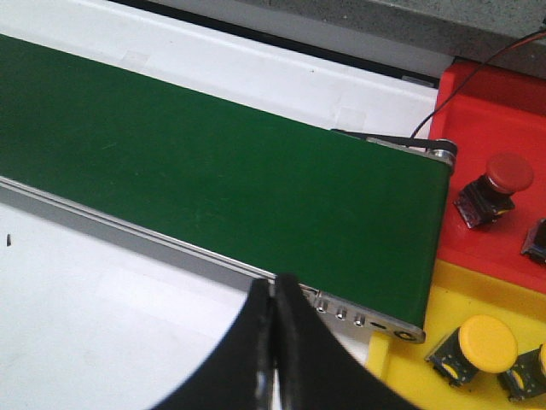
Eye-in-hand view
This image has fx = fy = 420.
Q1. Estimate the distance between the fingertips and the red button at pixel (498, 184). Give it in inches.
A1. 12.0 in

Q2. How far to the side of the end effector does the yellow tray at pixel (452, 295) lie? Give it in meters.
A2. 0.158 m to the right

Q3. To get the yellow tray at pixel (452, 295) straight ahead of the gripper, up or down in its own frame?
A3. down

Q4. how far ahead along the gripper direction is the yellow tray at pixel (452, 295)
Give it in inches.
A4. 8.9 in

